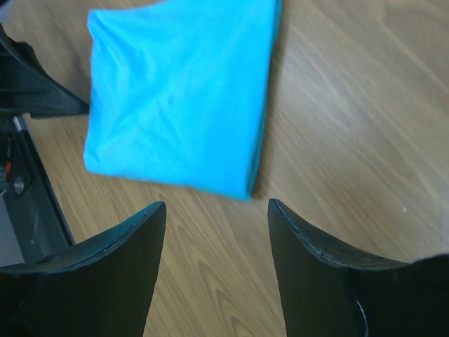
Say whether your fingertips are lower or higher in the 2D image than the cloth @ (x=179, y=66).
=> lower
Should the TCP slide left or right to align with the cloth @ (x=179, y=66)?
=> left
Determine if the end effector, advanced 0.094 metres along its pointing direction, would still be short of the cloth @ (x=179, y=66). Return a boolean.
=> true
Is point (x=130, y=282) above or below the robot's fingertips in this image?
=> below
